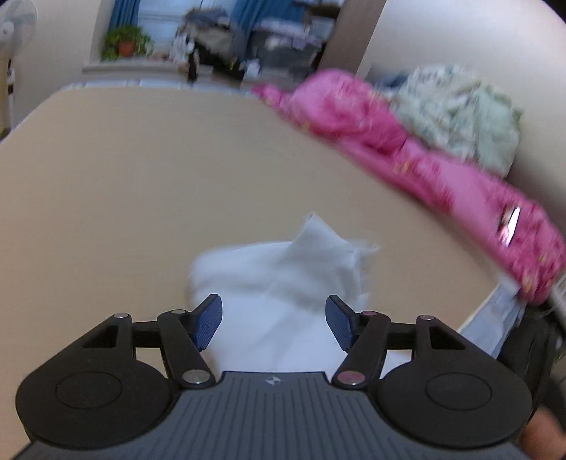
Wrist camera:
<question>Which one is less deep in the scene, the plant at x=123, y=42 or the pink quilt at x=406, y=155?</question>
<answer>the pink quilt</answer>
<question>Please report the distance between the lens and the pale green blanket at x=456, y=113.</question>
<answer>1.08 metres</answer>
<question>Tell me how far into the scene the tan mattress at x=141, y=170 sits, measured from the camera.</question>
<answer>0.57 metres</answer>
<question>Which of the spot at x=376, y=56 and the spot at x=271, y=121 is at the greater distance from the camera?</question>
<answer>the spot at x=376, y=56</answer>
<question>Are the camera and the spot at x=332, y=86 separated by more than 0.7 metres? Answer yes or no.</question>
<answer>yes</answer>
